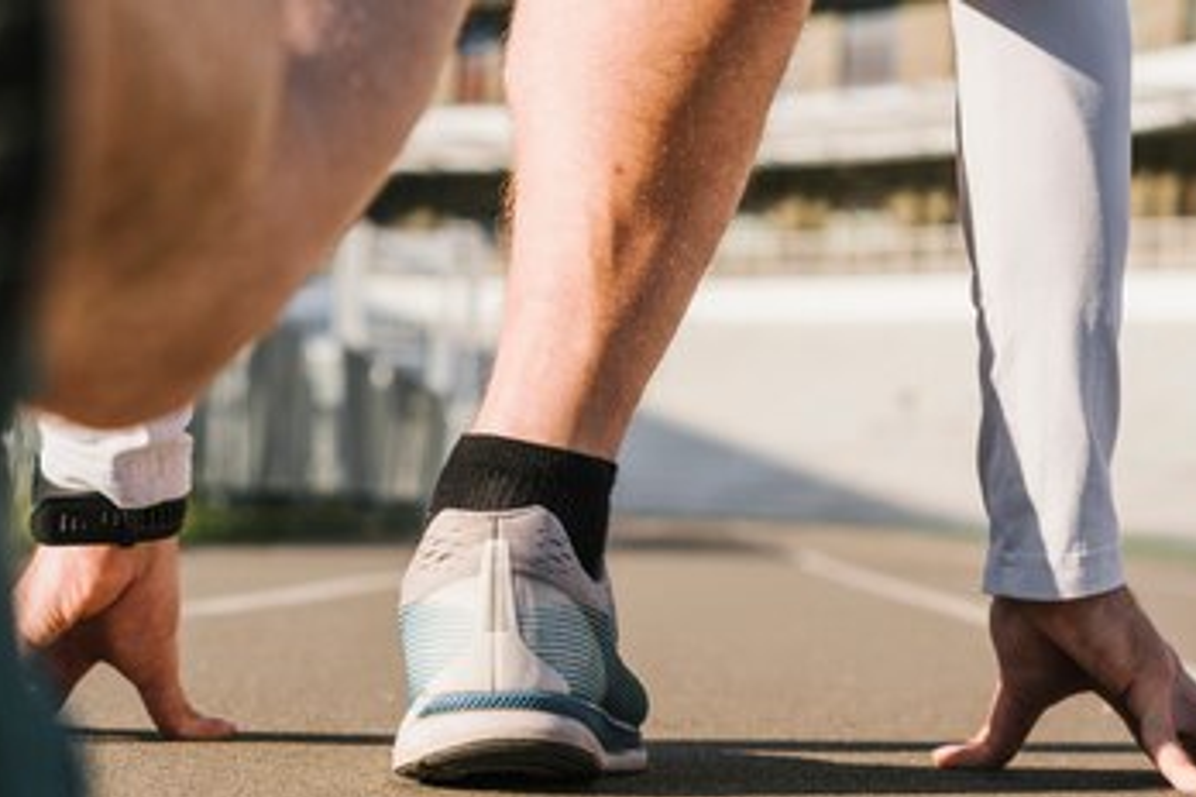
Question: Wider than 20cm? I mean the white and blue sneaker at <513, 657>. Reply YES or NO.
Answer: NO.

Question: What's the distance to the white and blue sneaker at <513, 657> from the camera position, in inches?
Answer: 59.1in.

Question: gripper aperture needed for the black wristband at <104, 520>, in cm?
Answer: 2.0cm.

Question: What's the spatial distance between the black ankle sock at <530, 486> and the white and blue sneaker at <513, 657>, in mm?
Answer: 86mm.

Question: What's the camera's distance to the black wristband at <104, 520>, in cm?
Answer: 167.7cm.

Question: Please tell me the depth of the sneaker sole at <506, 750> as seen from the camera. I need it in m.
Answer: 1.489m.

